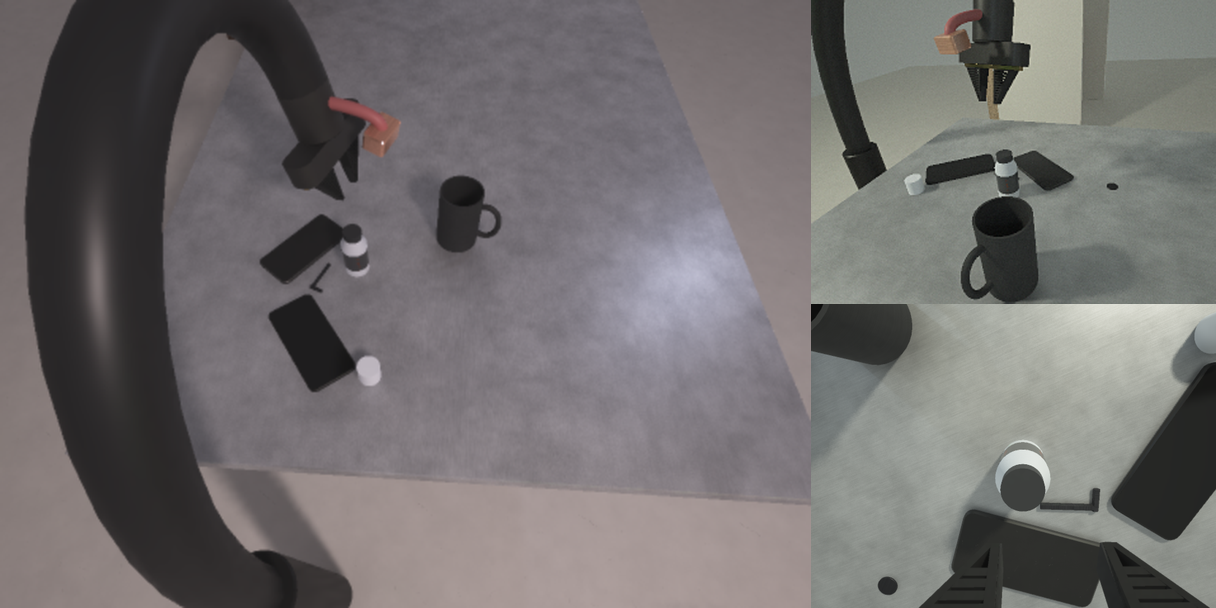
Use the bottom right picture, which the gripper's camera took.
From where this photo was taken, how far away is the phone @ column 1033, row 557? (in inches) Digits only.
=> 11.5
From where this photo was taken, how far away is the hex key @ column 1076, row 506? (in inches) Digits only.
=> 11.1
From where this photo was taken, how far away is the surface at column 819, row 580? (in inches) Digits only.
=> 12.4
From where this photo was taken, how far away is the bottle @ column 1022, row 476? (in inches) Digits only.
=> 7.5
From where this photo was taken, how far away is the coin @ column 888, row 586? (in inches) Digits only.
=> 12.3
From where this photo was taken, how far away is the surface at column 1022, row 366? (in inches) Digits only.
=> 10.5
